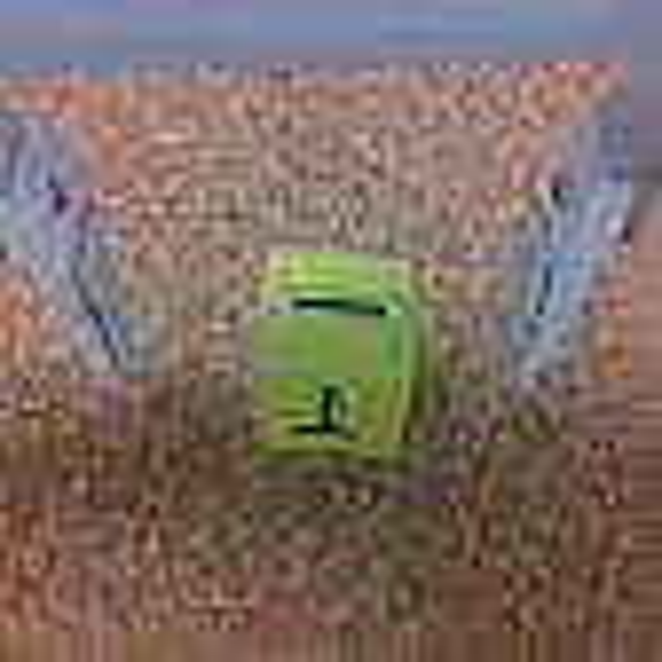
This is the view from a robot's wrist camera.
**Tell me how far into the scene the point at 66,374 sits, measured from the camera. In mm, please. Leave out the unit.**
210

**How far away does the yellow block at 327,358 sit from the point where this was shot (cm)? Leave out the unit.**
17.1

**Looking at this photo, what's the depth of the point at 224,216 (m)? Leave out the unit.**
0.247

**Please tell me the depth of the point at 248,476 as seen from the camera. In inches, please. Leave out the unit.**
7.7

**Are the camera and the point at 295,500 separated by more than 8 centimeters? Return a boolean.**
True

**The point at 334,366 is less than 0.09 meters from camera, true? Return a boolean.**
False

